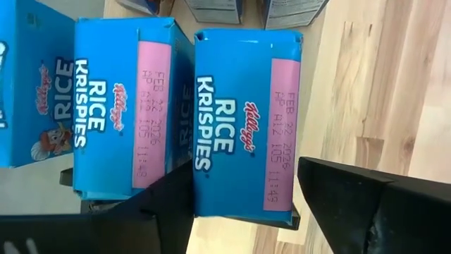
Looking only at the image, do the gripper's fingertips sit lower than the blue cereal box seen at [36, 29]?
Yes.
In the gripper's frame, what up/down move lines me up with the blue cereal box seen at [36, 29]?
Up 6.3 centimeters.
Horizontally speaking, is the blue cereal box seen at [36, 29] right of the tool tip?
No.
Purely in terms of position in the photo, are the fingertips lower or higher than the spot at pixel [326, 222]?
Higher.
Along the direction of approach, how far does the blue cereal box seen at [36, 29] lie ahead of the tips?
2.1 centimeters.
